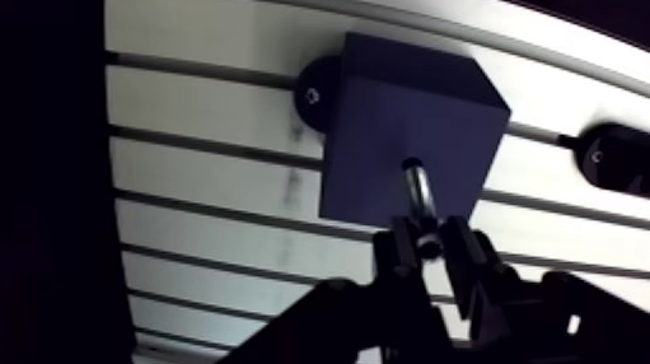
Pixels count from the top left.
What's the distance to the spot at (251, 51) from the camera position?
26.5 centimeters.
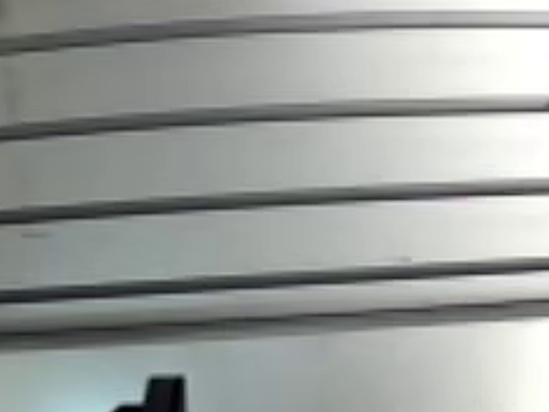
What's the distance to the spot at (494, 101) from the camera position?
51.1 centimeters.
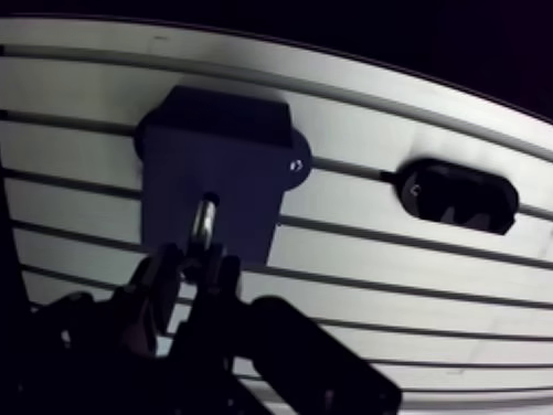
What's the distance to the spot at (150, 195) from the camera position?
21.7 centimeters.
